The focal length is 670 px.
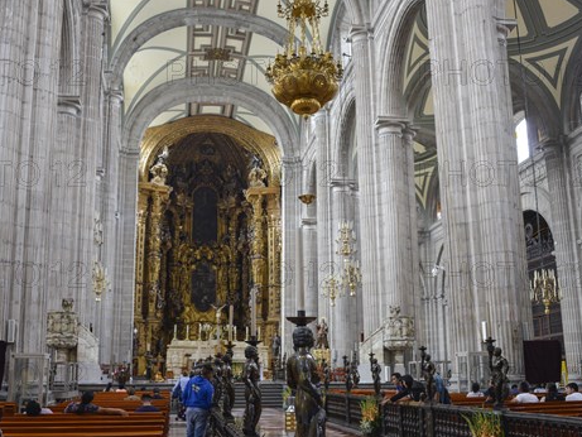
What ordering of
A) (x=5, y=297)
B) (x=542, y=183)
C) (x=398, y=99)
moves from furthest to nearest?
(x=542, y=183), (x=398, y=99), (x=5, y=297)

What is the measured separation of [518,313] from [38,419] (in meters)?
8.15

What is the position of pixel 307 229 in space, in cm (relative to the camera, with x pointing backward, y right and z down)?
(-2798, 68, 45)

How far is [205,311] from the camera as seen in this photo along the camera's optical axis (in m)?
34.7

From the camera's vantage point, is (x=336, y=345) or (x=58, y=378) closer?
(x=58, y=378)

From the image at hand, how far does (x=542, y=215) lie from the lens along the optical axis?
20852 mm

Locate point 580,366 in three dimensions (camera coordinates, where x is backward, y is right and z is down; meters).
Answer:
(-18.15, 7.79, 3.99)

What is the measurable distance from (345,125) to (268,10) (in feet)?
17.4

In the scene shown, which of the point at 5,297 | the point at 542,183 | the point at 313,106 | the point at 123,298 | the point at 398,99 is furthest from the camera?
the point at 123,298

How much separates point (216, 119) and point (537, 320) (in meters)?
18.1

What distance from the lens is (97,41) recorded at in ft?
57.3

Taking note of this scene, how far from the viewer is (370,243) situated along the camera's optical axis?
17.8 m

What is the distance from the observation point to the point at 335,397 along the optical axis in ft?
43.4

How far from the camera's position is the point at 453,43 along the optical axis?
12.9m

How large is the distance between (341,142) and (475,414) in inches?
657

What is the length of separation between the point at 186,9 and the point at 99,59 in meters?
7.61

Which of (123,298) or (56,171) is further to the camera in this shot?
(123,298)

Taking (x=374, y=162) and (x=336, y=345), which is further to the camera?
(x=336, y=345)

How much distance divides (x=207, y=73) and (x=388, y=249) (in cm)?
1541

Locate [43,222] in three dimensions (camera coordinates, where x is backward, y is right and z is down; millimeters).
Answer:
(-10702, -3947, 70)

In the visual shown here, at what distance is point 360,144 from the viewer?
18629mm

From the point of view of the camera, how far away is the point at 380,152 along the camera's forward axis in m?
17.7

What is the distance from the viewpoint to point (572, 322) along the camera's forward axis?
18.7m
